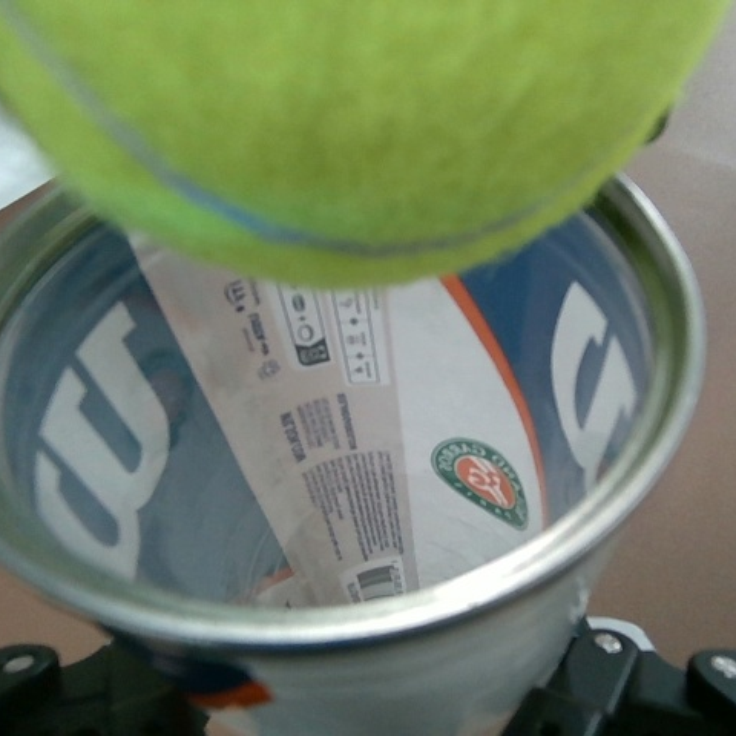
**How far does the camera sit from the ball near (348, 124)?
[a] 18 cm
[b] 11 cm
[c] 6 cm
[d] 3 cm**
c

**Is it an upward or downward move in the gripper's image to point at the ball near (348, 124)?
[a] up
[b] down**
a

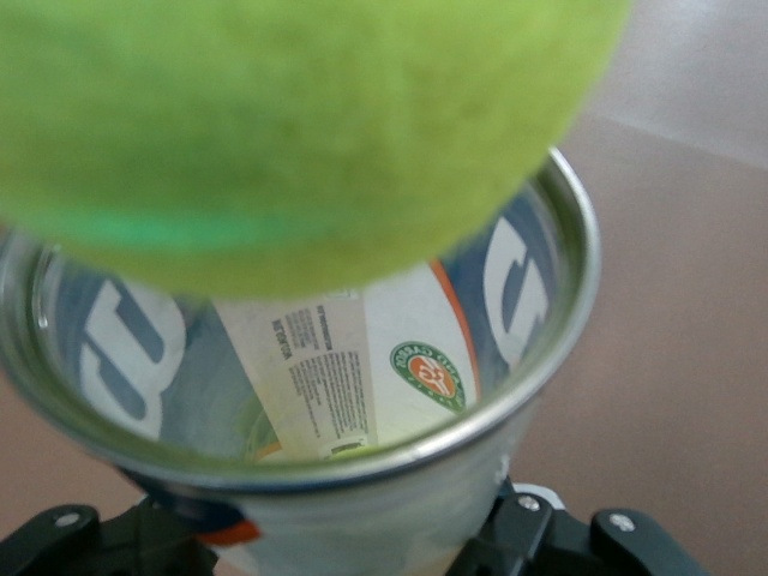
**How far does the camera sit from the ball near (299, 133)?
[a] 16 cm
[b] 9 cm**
b

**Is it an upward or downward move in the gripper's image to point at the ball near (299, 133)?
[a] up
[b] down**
a

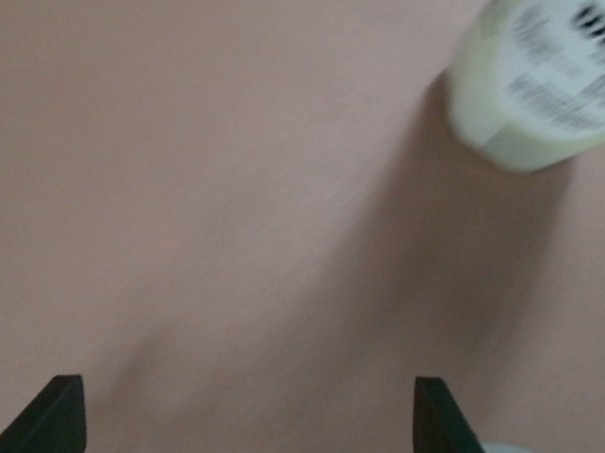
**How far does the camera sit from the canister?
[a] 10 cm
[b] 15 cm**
b

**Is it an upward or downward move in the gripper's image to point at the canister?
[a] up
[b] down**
a

